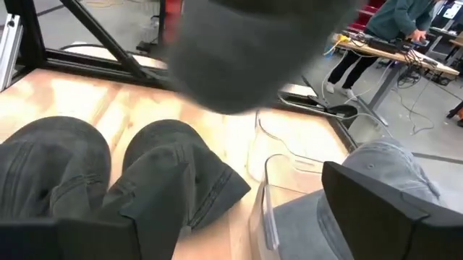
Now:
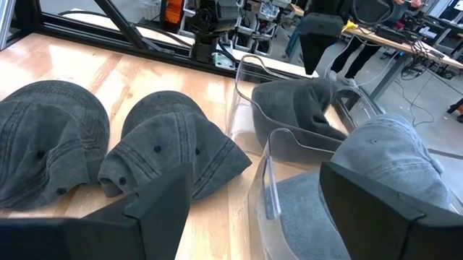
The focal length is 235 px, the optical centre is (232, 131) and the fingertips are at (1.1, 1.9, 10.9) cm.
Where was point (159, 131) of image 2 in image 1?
[158, 163]
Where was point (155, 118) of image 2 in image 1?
[155, 150]
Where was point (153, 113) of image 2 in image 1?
[152, 144]
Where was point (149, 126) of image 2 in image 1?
[149, 159]
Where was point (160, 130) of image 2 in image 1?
[160, 162]
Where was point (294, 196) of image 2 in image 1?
[293, 222]
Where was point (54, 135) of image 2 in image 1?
[57, 173]
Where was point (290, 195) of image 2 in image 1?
[289, 221]
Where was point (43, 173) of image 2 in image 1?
[47, 213]
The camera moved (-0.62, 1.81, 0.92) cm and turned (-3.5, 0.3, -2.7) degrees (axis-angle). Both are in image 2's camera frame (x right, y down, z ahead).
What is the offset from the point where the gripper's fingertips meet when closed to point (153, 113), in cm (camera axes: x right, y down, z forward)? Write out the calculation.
Match in image 1: (152, 144)
Lens distortion: small
Without the rotation = (152, 144) rotated by (3.5, -0.3, 2.7) degrees = (151, 126)
Parallax in y = 126 - 113 = 13 px
Pixels from centre = 126 - 131 = -5 px
Depth = (focal length * move down - pixels from centre * move ahead) / parallax = (235 * 1.81 - (-5) * 0.92) / 13 = (425.35 - (-4.6)) / 13 = 429.95 / 13 = 33.1 cm
Right of the camera = (x - centre x) * depth / focal length = (153 - 232) * 33.1 / 235 = -11.1 cm
Down from the camera = (y - centre y) * depth / focal length = (113 - 131) * 33.1 / 235 = -2.5 cm
From the fingertips = (right, down, depth) - fingertips = (-11.1, -2.5, 33.1) - (1.1, 1.9, 10.9) = (-12.2, -4.4, 22.2) cm
Is that point where the fingertips would close? no
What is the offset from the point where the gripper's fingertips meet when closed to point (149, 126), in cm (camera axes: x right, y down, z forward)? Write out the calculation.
Match in image 1: (149, 159)
Lens distortion: small
Without the rotation = (149, 159) rotated by (3.5, -0.3, 2.7) degrees = (147, 141)
Parallax in y = 141 - 126 = 15 px
Pixels from centre = 141 - 131 = 10 px
Depth = (focal length * move down - pixels from centre * move ahead) / parallax = (235 * 1.81 - 10 * 0.92) / 15 = (425.35 - 9.2) / 15 = 416.15 / 15 = 27.7 cm
Right of the camera = (x - centre x) * depth / focal length = (149 - 232) * 27.7 / 235 = -9.8 cm
Down from the camera = (y - centre y) * depth / focal length = (126 - 131) * 27.7 / 235 = -0.6 cm
From the fingertips = (right, down, depth) - fingertips = (-9.8, -0.6, 27.7) - (1.1, 1.9, 10.9) = (-10.9, -2.5, 16.8) cm
Is that point where the fingertips would close? no
